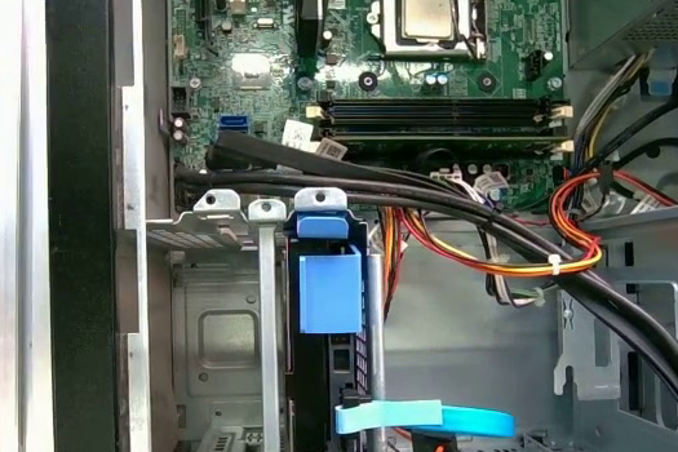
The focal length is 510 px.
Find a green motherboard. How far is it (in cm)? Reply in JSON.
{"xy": [236, 63], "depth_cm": 30.9}
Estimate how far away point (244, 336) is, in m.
0.322
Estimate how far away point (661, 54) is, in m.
0.310
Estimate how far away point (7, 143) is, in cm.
31.9
